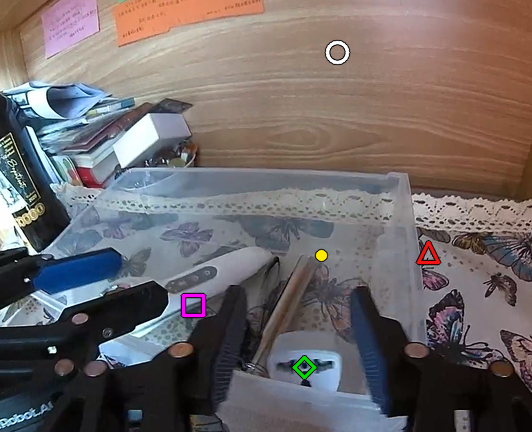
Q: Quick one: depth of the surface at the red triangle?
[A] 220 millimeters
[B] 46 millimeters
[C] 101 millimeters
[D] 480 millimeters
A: [A] 220 millimeters
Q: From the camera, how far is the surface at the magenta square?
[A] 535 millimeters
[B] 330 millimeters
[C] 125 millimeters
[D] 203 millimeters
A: [D] 203 millimeters
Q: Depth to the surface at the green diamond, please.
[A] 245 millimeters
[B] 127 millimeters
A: [B] 127 millimeters
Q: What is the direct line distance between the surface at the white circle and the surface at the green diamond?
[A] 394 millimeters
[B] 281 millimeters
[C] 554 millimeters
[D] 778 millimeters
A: [B] 281 millimeters
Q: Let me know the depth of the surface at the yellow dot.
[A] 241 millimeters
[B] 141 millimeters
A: [A] 241 millimeters
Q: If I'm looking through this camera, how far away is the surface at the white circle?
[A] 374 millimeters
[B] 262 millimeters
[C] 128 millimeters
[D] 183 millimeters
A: [B] 262 millimeters
